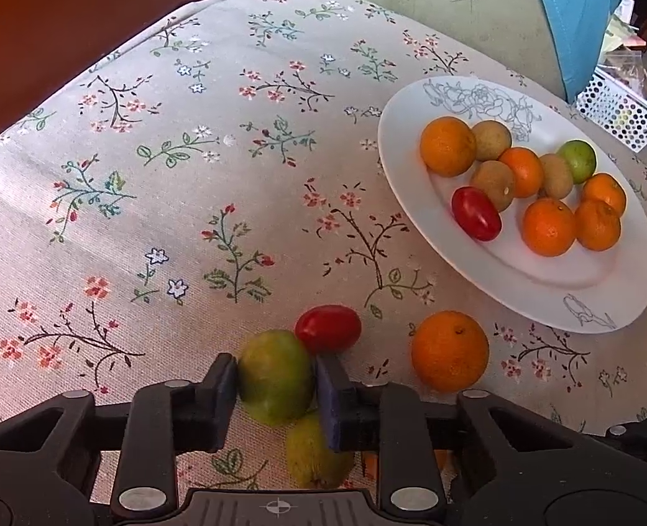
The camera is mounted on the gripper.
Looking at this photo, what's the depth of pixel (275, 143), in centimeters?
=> It's 25.3 cm away.
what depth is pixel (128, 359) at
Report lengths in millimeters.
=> Maybe 164 mm.
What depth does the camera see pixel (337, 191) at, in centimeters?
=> It's about 24.2 cm away.
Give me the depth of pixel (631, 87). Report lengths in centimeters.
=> It's about 97.8 cm away.
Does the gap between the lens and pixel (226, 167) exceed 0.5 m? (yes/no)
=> No
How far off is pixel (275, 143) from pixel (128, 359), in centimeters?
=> It's about 14.5 cm.
